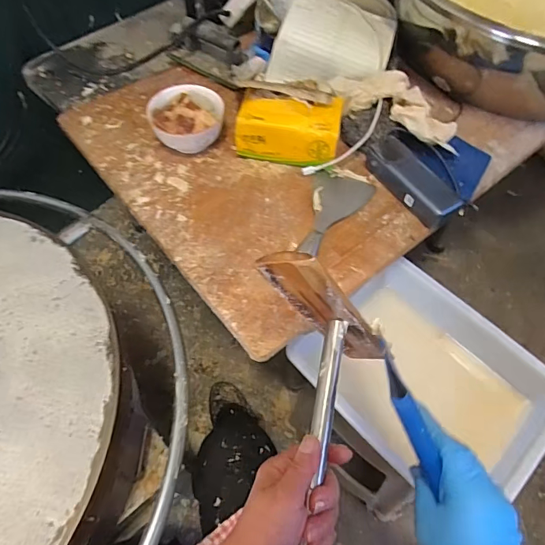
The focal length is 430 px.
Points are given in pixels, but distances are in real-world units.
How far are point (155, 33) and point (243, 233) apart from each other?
0.558 metres

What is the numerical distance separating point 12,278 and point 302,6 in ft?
2.056

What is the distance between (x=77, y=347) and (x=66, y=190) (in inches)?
29.73

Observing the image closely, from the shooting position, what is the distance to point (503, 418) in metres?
0.710

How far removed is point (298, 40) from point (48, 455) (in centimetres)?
70.5

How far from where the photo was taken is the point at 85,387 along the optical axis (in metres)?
0.479

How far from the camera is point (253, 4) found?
794 millimetres

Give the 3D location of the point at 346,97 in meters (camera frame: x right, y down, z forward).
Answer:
(0.120, -0.286, 0.709)

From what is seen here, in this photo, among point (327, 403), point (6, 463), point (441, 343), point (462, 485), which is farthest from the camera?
point (441, 343)

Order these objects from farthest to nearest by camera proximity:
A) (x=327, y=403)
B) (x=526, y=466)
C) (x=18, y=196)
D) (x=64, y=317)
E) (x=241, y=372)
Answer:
(x=241, y=372) → (x=18, y=196) → (x=526, y=466) → (x=64, y=317) → (x=327, y=403)

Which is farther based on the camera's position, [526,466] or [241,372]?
[241,372]

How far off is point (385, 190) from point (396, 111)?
130 millimetres

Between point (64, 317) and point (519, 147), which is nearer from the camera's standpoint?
point (64, 317)

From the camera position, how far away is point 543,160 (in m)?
1.479

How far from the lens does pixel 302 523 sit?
326mm

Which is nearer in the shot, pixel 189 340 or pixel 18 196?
pixel 18 196

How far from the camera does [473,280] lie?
1252 mm

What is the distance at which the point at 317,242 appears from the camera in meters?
0.595

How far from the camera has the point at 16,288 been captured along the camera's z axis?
0.546 m

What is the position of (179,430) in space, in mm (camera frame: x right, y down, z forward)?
(-107, 182, 497)

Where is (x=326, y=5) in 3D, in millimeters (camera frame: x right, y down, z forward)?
(93, -462, 748)

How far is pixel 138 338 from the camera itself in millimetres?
1151

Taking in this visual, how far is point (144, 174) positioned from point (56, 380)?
0.333 m
